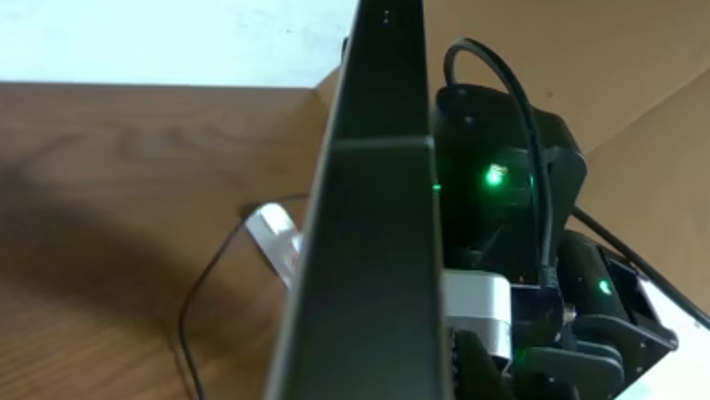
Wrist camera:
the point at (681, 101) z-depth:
34.0 inches
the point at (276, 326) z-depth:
27.8 inches
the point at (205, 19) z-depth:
28.5 inches
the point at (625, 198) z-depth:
36.4 inches
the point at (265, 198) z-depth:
33.3 inches
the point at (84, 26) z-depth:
23.9 inches
